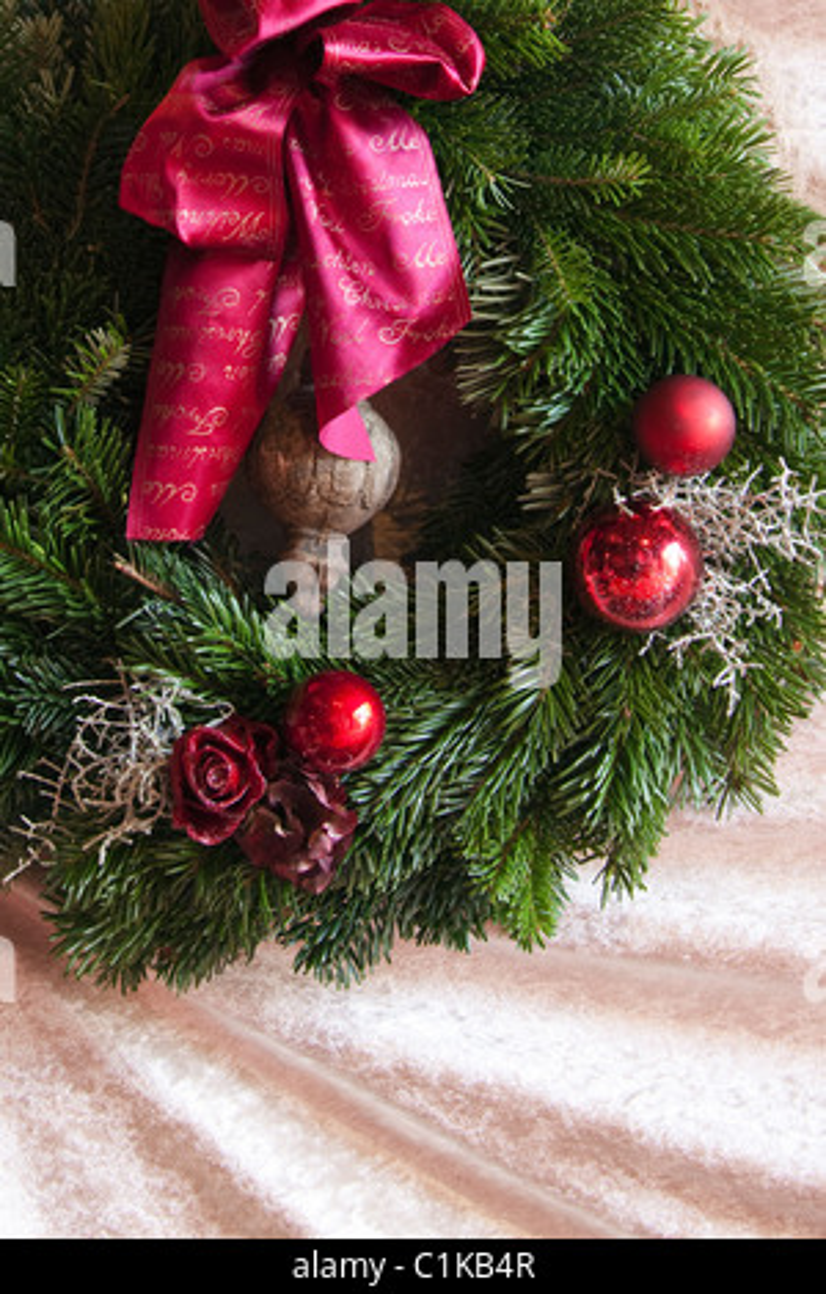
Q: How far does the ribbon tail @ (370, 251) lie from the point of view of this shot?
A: The ribbon tail @ (370, 251) sits about 79 centimeters away.
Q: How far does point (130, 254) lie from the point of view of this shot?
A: Point (130, 254) sits about 85 centimeters away.
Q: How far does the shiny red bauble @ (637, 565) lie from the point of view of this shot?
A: The shiny red bauble @ (637, 565) sits about 79 centimeters away.
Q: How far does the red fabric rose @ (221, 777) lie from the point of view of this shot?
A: The red fabric rose @ (221, 777) sits about 78 centimeters away.
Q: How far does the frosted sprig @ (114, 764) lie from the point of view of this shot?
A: The frosted sprig @ (114, 764) sits about 83 centimeters away.
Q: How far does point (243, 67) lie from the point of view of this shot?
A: Point (243, 67) sits about 79 centimeters away.
